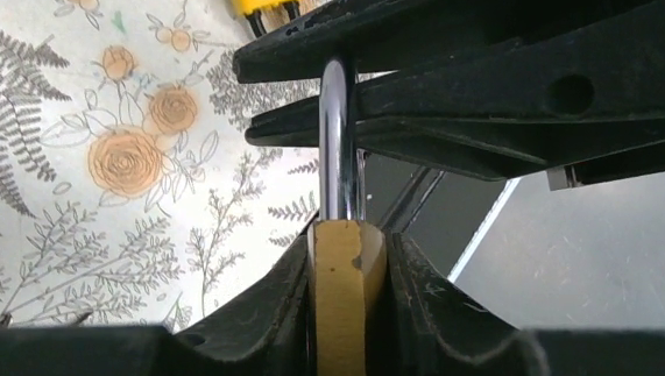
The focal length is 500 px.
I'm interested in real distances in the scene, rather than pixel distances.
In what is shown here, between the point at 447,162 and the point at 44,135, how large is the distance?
0.235 meters

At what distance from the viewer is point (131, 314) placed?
30.4cm

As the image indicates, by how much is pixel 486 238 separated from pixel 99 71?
0.312 metres

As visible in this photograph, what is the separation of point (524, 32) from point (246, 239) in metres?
0.245

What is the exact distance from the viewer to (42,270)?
0.283 meters

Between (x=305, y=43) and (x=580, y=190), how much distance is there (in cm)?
43.4

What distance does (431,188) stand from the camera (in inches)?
15.46

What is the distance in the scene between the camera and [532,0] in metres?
0.106

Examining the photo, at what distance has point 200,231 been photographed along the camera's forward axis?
0.319m

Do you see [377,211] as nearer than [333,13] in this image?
No

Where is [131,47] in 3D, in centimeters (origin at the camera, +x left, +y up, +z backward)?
(11.7, 8.2, -29.8)

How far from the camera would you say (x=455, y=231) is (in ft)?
1.324

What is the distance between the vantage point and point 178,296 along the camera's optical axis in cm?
31.5

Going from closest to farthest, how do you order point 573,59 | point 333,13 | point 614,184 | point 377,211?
1. point 573,59
2. point 333,13
3. point 377,211
4. point 614,184

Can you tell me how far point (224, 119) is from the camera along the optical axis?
0.323 metres

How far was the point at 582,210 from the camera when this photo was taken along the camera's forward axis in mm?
473

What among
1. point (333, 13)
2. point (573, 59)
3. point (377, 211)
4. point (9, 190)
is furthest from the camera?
point (377, 211)

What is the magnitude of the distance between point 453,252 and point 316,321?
0.335m

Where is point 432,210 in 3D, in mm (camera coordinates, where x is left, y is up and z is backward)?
(-80, -17, -393)

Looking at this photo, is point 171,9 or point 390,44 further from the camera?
point 171,9

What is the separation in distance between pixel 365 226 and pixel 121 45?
25.7 cm

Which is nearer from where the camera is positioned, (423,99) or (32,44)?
(423,99)

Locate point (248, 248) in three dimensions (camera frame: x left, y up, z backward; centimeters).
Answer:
(5.4, -3.9, -33.3)
